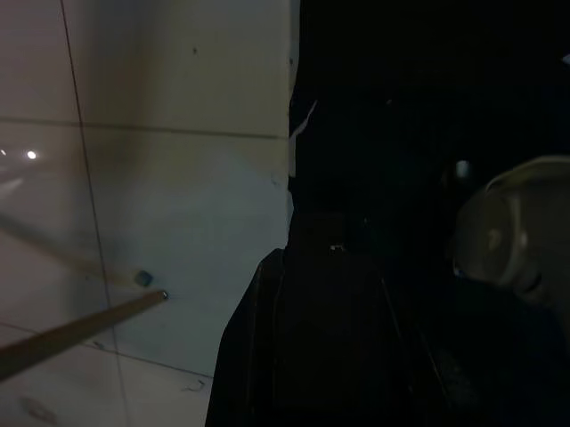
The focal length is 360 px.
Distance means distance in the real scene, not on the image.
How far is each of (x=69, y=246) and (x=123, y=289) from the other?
16.9 centimetres

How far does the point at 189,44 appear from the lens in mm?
643

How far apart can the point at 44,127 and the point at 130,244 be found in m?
0.33

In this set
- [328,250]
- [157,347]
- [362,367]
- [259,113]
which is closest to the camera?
[362,367]

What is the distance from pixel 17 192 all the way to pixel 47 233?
124mm

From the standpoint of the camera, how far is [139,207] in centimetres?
78.4

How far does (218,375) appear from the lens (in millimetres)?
71

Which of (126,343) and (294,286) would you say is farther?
(126,343)

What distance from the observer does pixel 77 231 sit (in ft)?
2.78

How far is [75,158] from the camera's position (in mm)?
801

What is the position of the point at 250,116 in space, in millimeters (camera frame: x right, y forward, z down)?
(-65, 625, -164)

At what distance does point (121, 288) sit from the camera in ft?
2.79

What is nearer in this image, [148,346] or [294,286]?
[294,286]

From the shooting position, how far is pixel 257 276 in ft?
0.28

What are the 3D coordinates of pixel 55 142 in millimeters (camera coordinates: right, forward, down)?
(-526, 814, -157)

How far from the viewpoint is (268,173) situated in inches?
24.98

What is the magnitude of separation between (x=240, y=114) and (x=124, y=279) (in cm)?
48.9

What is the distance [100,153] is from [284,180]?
1.432 ft

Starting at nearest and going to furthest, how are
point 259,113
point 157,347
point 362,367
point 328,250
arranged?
point 362,367 < point 328,250 < point 259,113 < point 157,347

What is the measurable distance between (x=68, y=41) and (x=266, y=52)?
450 mm

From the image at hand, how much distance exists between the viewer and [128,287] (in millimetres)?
843

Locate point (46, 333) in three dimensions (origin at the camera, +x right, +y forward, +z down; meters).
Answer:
(-0.402, 0.597, 0.201)
